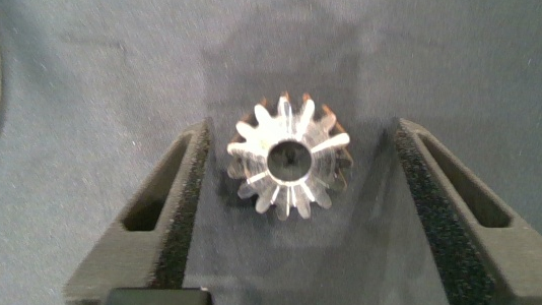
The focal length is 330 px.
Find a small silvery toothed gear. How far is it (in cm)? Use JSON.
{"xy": [285, 148], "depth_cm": 11.5}
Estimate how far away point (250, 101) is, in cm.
13.1
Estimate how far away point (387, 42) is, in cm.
12.3
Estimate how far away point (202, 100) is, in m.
0.13
